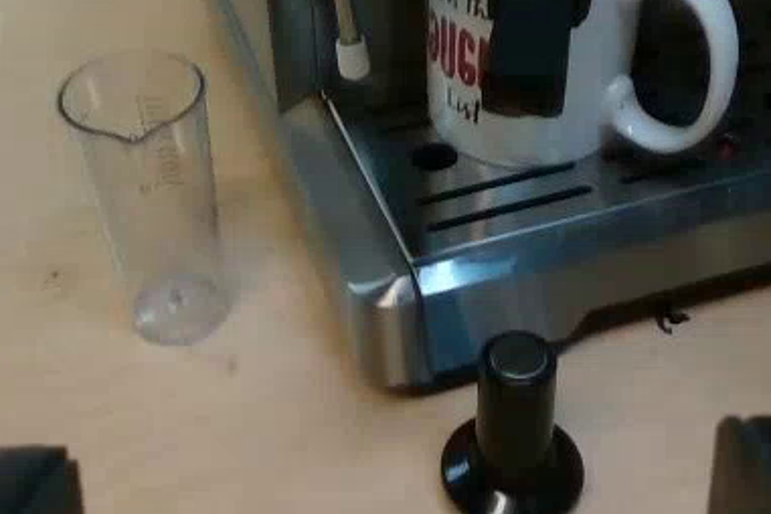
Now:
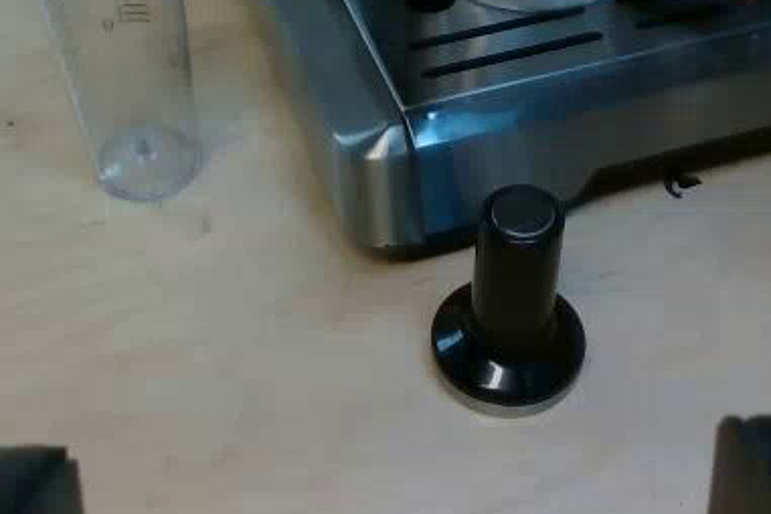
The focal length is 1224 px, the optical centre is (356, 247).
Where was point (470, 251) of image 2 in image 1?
[474, 389]
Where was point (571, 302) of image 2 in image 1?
[569, 433]
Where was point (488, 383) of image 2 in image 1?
[494, 511]
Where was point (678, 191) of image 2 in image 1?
[669, 327]
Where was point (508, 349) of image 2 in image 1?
[511, 479]
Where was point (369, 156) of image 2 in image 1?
[380, 304]
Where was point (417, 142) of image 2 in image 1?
[424, 290]
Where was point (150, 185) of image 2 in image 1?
[182, 330]
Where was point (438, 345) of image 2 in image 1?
[447, 475]
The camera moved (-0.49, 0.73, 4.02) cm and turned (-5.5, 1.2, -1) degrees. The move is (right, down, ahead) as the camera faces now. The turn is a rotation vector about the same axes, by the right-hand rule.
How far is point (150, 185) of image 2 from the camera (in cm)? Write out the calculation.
Match in image 1: (182, 330)
Lens distortion: small
Corrected for the turn = (182, 330) rotated by (5.5, -1.2, 1) degrees = (156, 209)
Disparity in y = 209 - 185 = 24 px
Pixels from centre = 209 - 247 = -38 px
Depth = (focal length * move down - pixels from centre * move ahead) / disparity = (1224 * 0.73 - (-38) * 4.02) / 24 = (893.52 - (-152.76)) / 24 = 1046.28 / 24 = 43.6 cm
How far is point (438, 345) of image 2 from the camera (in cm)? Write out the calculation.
Match in image 1: (447, 475)
Lens distortion: small
Corrected for the turn = (447, 475) rotated by (5.5, -1.2, 1) degrees = (417, 356)
Disparity in x = 417 - 438 = -21 px
Pixels from centre = 417 - 356 = 61 px
Depth = (focal length * move right - pixels from centre * move ahead) / disparity = (1224 * (-0.49) - 61 * 4.02) / (-21) = (-599.76 - 245.22) / (-21) = -844.98 / (-21) = 40.2 cm
